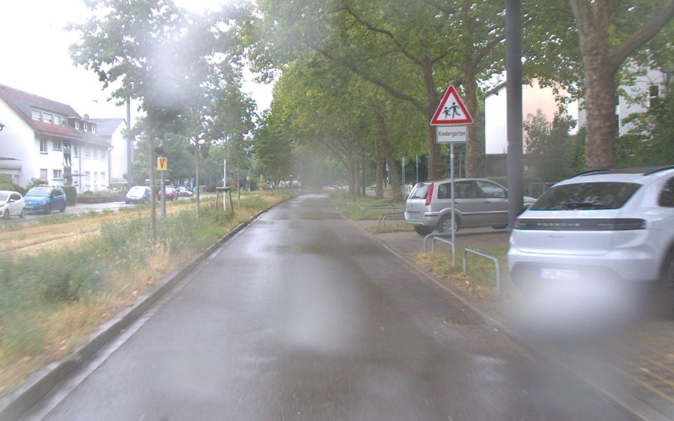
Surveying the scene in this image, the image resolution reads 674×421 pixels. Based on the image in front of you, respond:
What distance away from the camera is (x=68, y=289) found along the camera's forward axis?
29.1 ft

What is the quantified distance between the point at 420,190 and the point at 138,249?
5.55 meters

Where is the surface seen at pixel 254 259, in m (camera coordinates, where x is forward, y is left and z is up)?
(14.76, 1.69, -0.96)

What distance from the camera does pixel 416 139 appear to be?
46.3ft

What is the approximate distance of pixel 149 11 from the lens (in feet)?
47.8

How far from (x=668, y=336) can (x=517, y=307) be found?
2.25 m

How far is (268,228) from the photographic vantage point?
960 inches

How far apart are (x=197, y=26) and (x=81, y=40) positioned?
8.13 feet

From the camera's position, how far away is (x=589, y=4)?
42.8ft

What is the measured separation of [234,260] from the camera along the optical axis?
14650 millimetres

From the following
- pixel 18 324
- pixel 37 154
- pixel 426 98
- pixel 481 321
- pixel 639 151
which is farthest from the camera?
pixel 37 154

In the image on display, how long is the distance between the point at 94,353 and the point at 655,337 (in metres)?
5.39

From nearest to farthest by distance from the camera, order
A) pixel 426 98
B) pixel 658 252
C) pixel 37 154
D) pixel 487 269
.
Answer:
pixel 658 252 → pixel 487 269 → pixel 426 98 → pixel 37 154

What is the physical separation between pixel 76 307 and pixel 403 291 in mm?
4949

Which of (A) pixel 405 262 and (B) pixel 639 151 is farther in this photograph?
(B) pixel 639 151

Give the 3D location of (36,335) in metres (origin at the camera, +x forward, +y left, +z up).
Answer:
(5.89, 2.48, -0.99)

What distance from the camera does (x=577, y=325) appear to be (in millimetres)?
7964

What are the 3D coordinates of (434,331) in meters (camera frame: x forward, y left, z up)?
(8.00, -1.06, -1.26)

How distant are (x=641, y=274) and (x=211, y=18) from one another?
962 cm

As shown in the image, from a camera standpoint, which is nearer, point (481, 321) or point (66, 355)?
point (66, 355)

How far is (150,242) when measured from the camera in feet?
45.7

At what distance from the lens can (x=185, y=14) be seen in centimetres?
1415

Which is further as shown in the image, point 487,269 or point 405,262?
point 405,262
